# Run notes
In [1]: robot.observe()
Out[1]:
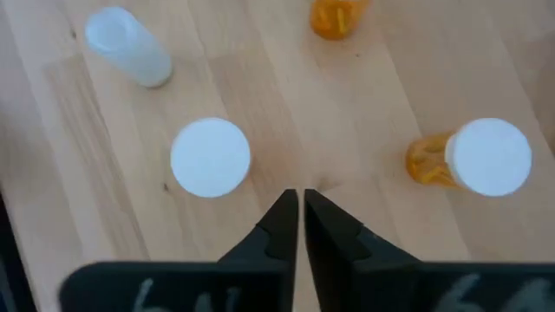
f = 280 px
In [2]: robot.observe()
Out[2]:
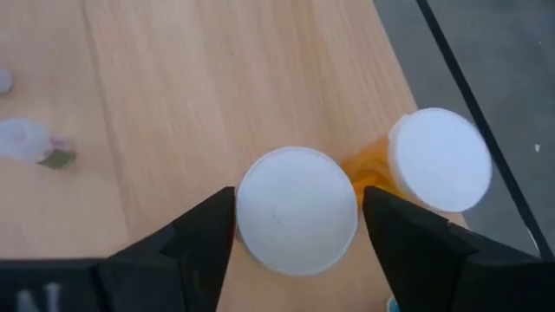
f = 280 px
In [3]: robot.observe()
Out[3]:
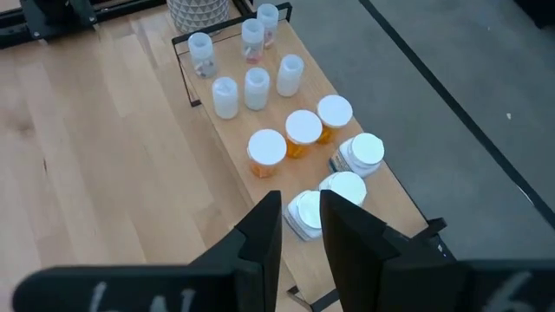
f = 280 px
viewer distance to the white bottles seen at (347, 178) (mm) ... 308
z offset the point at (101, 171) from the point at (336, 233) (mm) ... 420
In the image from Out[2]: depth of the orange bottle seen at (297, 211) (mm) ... 94
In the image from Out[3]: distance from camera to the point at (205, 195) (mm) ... 512
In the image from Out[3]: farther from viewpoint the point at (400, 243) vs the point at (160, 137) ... point at (160, 137)
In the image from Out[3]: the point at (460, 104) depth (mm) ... 1625
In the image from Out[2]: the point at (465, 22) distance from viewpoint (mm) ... 1489
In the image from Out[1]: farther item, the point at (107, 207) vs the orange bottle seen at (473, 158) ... point at (107, 207)
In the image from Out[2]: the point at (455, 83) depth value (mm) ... 1376
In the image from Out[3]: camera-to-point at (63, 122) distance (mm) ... 532
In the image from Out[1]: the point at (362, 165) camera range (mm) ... 224
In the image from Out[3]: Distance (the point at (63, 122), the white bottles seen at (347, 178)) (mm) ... 537
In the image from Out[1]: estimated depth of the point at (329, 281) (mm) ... 79
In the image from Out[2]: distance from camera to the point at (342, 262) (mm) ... 163
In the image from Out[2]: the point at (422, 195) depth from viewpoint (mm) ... 107
